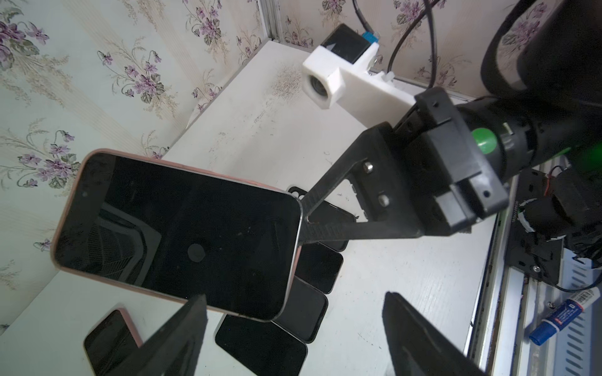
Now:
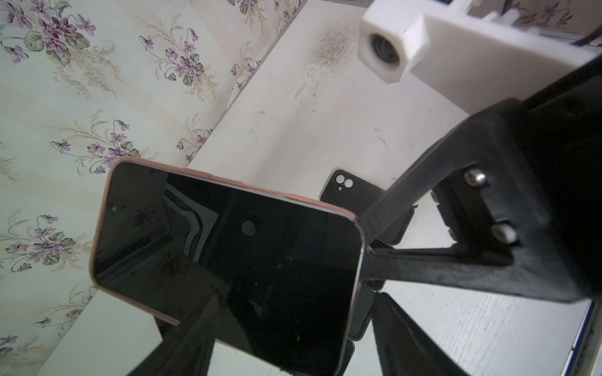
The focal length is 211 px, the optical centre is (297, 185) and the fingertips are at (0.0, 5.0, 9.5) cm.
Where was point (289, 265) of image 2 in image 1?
[247, 232]
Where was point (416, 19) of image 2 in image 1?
[335, 70]
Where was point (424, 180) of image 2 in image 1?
[340, 170]
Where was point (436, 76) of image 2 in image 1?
[352, 107]
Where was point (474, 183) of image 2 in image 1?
[368, 171]
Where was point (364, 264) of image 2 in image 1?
[302, 229]
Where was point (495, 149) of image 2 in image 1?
[376, 152]
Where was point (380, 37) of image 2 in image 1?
[315, 78]
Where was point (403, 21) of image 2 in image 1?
[328, 69]
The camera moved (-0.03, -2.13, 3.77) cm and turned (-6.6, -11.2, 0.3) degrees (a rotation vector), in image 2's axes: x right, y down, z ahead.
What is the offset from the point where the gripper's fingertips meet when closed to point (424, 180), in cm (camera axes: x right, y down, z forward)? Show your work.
Same point in image 1: (340, 170)
Lens distortion: small
Corrected for the turn = (340, 170) rotated by (6.6, 11.2, -0.3) degrees = (386, 143)
Parallax in x = 386 - 424 = -38 px
Pixels from centre = 386 - 297 = 89 px
Depth = (focal length * move right - pixels from centre * move ahead) / parallax = (211 * (-0.03) - 89 * 3.77) / (-38) = (-6.33 - 335.53) / (-38) = -341.86 / (-38) = 9.0 cm
Right of the camera = (x - centre x) * depth / focal length = (424 - 297) * 9.0 / 211 = 5.4 cm
Down from the camera = (y - centre y) * depth / focal length = (180 - 185) * 9.0 / 211 = -0.2 cm
From the fingertips = (right, down, depth) - fingertips = (5.4, -0.2, 9.0) - (0.0, 5.0, 9.5) = (5.4, -5.2, -0.5) cm
Between the fingers? no
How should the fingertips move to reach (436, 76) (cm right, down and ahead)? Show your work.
Same point in image 1: (352, 107)
Lens distortion: small
Corrected for the turn = (352, 107) rotated by (6.6, 11.2, -0.3) degrees = (403, 70)
Parallax in x = 403 - 436 = -33 px
Pixels from centre = 403 - 297 = 106 px
Depth = (focal length * move right - pixels from centre * move ahead) / parallax = (211 * (-0.03) - 106 * 3.77) / (-33) = (-6.33 - 399.62) / (-33) = -405.95 / (-33) = 12.3 cm
Right of the camera ~ 8.1 cm
Down from the camera ~ -5.9 cm
From the fingertips = (right, down, depth) - fingertips = (8.1, -5.9, 12.3) - (0.0, 5.0, 9.5) = (8.1, -10.9, 2.8) cm
Between the fingers? no
